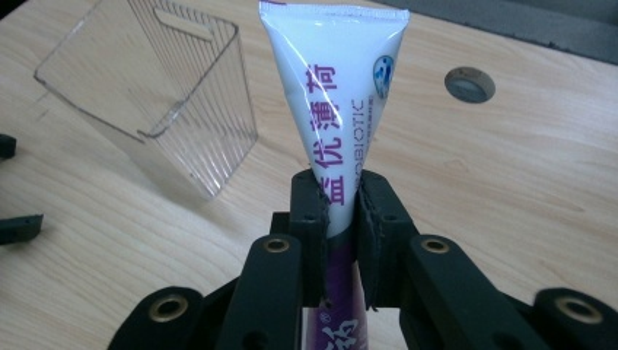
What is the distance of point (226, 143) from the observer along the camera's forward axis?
0.818ft

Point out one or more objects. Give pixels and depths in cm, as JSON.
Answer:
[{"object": "toothpaste tube", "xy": [335, 94], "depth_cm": 8.0}]

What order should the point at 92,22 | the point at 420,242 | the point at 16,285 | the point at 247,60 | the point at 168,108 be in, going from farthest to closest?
1. the point at 247,60
2. the point at 168,108
3. the point at 16,285
4. the point at 92,22
5. the point at 420,242

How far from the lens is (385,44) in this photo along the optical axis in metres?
0.080

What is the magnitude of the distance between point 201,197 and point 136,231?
0.061 metres

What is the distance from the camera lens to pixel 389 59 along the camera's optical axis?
8.2 cm

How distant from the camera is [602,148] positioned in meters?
0.282

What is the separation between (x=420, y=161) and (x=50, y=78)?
0.941ft

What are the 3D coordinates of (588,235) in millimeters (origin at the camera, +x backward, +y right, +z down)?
(-247, 220, 48)

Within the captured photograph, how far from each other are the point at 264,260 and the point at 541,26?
5.046 feet

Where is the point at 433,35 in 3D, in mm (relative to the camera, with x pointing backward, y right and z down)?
(-357, 142, -157)

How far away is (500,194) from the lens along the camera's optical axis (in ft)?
0.870

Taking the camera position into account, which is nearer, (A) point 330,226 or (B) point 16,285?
(A) point 330,226

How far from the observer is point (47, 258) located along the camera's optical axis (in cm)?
25.4

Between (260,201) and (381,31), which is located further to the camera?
(260,201)

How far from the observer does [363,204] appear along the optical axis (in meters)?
0.087

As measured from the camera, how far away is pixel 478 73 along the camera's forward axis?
33.1 cm

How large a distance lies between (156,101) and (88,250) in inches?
5.59
